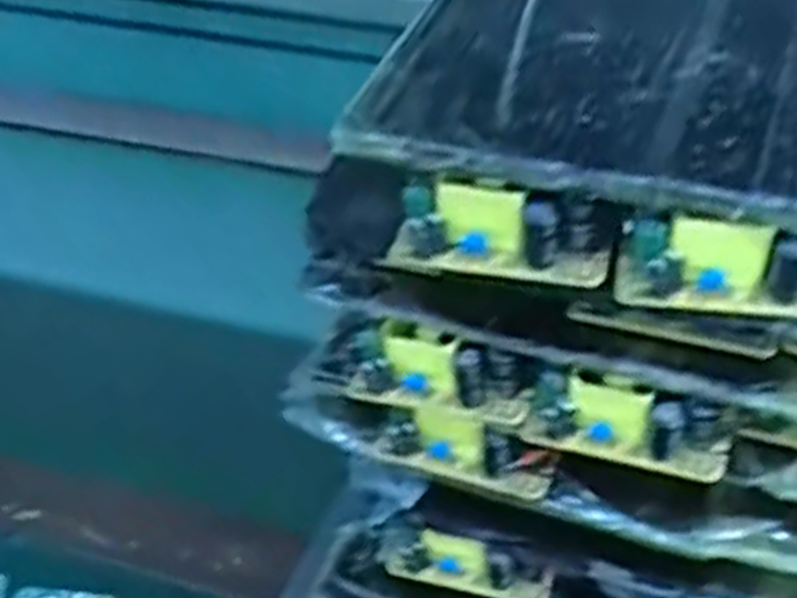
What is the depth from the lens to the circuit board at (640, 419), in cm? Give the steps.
Edge pixels: (532, 400), (732, 445)
True size parallel to the image plane ≈ 6.5 cm
Apparent size = √((732 − 532)² + (445 − 400)²) = 205 px
Focal length ≈ 1010 px
Distance from the camera = focal length × true size ÷ apparent size = 1010 × 6.5 ÷ 205 = 32.0 cm
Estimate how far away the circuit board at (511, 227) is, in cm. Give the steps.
Edge pixels: (401, 224), (613, 249)
True size parallel to the image plane ≈ 6.2 cm
Apparent size = √((613 − 401)² + (249 − 224)²) = 213 px
Distance from the camera = focal length × true size ÷ apparent size = 1010 × 6.2 ÷ 213 = 29.4 cm
